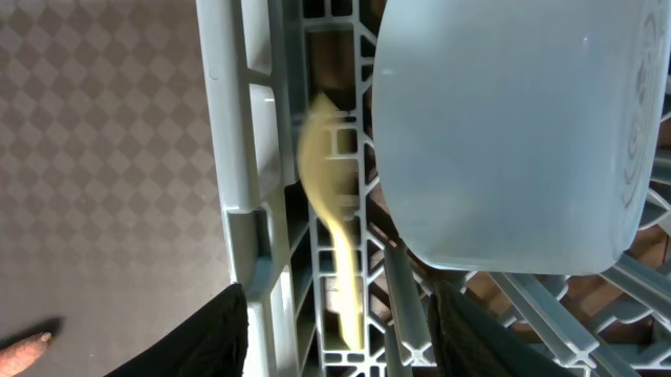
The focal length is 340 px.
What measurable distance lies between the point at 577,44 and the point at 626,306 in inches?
7.55

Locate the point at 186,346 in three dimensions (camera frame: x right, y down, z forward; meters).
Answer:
(-0.027, 0.030, 0.063)

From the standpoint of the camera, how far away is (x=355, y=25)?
164 millimetres

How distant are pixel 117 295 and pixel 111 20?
17.0 cm

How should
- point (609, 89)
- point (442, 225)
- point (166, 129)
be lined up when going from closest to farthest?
point (609, 89) → point (442, 225) → point (166, 129)

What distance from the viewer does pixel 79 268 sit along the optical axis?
8.70 inches

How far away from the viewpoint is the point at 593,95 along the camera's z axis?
0.220 feet

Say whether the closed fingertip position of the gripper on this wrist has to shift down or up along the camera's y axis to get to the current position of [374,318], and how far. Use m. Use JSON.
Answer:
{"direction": "down", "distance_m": 0.044}

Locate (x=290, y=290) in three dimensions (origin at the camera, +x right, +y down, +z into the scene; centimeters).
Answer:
(-1.7, 4.3, 14.0)

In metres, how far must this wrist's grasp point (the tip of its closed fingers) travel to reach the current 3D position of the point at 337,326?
0.124

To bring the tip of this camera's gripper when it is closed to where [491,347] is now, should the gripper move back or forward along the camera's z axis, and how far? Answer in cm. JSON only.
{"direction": "back", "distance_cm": 3.1}

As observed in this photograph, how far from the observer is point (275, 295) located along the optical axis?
0.124 m

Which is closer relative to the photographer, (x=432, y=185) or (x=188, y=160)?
(x=432, y=185)

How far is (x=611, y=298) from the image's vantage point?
7.75 inches

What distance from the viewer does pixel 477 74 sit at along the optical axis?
2.87 inches

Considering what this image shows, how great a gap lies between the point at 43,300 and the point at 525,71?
0.302 m

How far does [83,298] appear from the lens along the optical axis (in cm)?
22.6

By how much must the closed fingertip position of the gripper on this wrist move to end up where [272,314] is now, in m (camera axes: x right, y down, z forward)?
(-0.021, 0.010, 0.025)

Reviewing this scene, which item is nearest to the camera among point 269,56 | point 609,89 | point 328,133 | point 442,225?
point 609,89

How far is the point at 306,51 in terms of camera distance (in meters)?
0.169

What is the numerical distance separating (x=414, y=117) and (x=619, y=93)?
0.040m

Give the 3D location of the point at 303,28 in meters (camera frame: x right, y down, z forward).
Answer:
(-0.014, -0.077, 0.165)

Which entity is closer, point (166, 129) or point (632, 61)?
point (632, 61)

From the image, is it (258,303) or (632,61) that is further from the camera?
(258,303)

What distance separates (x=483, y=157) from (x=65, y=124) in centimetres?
23.1

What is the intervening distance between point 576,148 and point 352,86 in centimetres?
12.3

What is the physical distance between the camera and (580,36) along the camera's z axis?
0.066 metres
